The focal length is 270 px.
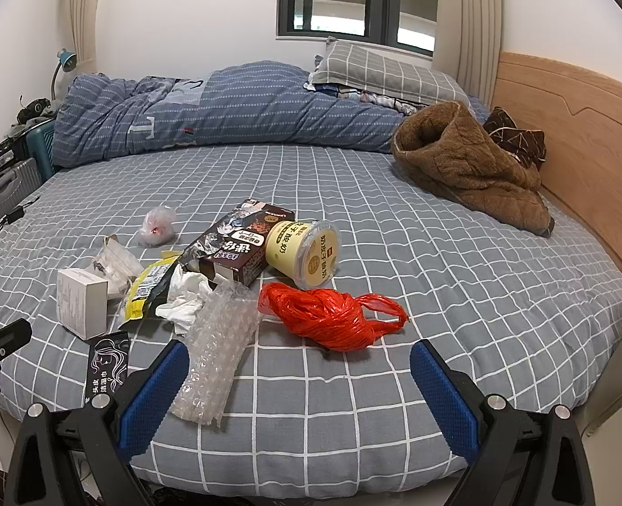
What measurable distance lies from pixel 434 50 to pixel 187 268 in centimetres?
145.7

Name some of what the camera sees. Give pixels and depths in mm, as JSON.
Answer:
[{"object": "cream yogurt cup", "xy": [302, 254], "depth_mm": 305}, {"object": "knotted red plastic bag", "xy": [331, 319], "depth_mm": 250}, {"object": "brown fleece garment", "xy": [469, 174], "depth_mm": 570}]

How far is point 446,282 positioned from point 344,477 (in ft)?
0.961

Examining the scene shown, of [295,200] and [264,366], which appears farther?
[295,200]

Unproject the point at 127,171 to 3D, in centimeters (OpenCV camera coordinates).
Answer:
(-59.3, -27.5, 72.5)

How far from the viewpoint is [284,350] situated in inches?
10.42

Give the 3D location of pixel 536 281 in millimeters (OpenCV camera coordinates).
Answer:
(403, 44, 365)

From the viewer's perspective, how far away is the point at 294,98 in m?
0.826

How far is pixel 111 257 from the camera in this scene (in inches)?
12.74

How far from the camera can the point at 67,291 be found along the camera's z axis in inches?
9.16

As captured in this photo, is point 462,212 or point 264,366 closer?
point 264,366

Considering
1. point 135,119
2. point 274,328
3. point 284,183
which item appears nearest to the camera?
point 274,328

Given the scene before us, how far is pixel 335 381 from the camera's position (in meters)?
0.244

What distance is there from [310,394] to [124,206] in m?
0.572

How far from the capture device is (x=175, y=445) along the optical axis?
178 mm

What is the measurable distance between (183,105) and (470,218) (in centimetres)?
94.4

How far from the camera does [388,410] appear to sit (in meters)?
0.220

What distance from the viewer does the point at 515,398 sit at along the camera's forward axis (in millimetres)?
213
